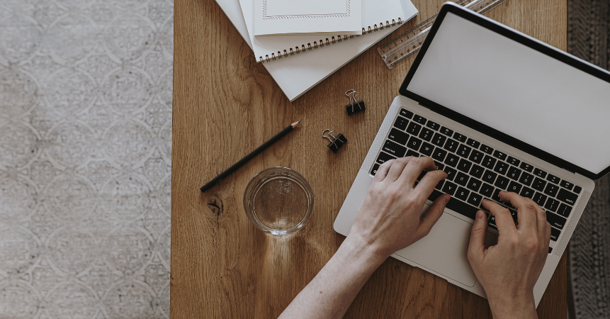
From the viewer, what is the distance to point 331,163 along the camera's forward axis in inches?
30.0

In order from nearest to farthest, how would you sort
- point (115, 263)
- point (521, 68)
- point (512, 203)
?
point (521, 68)
point (512, 203)
point (115, 263)

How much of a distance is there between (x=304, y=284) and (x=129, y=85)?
110 cm

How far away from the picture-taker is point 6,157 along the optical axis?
1.41 meters

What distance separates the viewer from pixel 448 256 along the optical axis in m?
0.72

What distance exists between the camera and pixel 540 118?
2.11 ft

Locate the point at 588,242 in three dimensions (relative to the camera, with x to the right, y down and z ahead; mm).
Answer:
(958, 279, 1193)

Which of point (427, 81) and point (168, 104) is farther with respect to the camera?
point (168, 104)

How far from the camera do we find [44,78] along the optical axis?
142cm

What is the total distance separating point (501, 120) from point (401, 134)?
189 millimetres

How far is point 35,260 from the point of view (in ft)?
4.56

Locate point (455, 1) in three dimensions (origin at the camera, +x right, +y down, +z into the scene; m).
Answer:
(0.33, -0.35, 0.77)

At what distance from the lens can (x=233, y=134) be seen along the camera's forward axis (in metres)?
0.77

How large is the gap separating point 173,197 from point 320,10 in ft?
1.64

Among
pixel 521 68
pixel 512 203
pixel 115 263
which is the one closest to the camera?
pixel 521 68

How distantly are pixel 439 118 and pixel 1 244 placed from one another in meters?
1.66

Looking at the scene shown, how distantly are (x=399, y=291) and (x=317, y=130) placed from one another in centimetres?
38

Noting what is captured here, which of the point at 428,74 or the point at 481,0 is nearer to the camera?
the point at 428,74

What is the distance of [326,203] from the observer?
29.8 inches

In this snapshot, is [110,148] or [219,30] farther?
[110,148]

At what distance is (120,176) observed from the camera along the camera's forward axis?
1384 millimetres

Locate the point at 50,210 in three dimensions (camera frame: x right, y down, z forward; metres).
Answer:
(-0.98, 0.20, 1.39)

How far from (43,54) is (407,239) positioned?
5.07 feet
